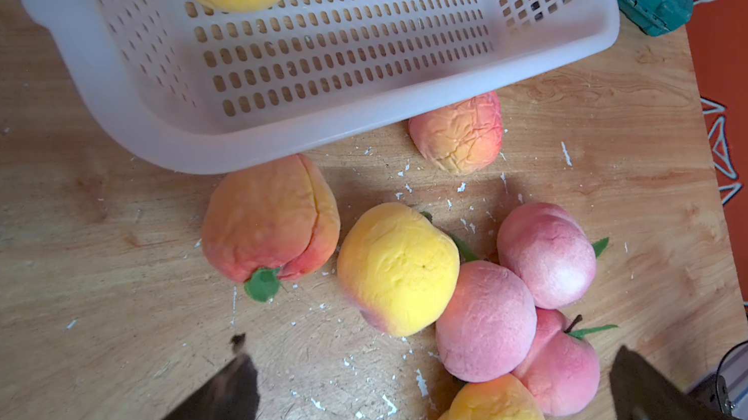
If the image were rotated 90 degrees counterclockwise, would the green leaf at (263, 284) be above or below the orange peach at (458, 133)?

below

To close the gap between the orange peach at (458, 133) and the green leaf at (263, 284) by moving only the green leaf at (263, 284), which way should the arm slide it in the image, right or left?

right

